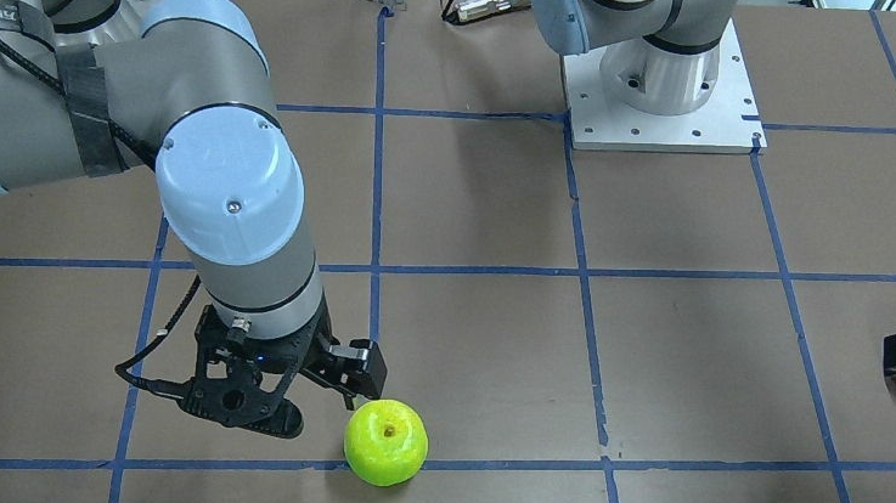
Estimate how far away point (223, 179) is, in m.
0.466
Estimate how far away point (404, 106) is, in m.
1.100
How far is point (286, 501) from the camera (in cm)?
83.1
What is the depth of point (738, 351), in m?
0.942
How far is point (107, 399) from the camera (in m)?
0.874
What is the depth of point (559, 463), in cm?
86.3
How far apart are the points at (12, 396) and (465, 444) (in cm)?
46.7
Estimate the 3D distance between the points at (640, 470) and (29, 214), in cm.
74.8
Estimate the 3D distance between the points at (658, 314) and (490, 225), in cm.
22.1
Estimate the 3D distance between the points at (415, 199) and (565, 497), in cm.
40.5
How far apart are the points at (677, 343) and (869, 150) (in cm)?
41.6
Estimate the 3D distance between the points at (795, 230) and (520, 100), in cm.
38.0
